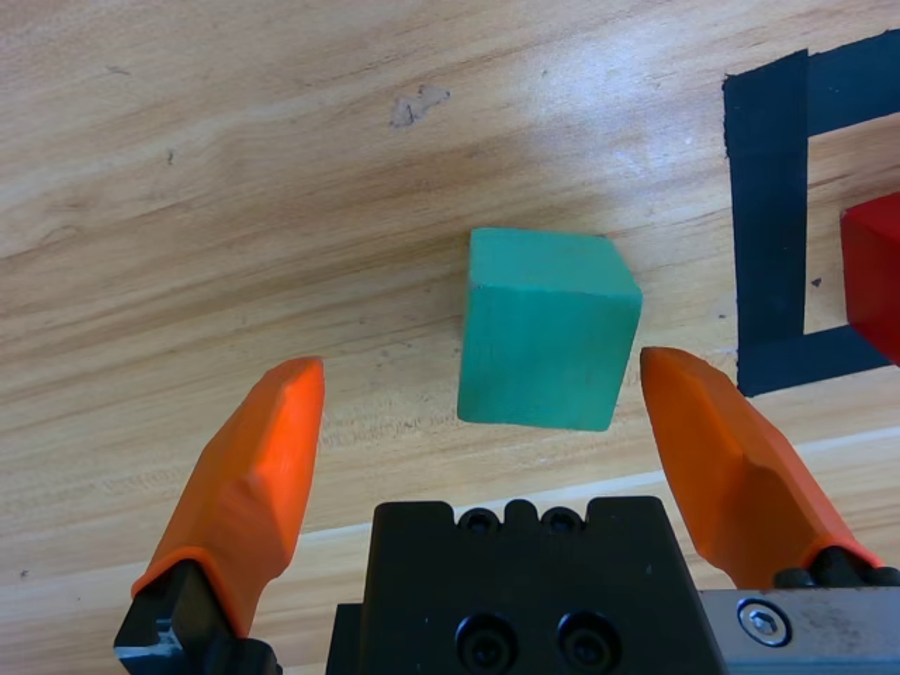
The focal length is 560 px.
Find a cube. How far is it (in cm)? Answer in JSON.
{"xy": [547, 331], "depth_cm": 13.2}
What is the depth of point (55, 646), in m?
0.28
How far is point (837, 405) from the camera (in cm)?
18.8
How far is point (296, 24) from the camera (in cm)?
13.7
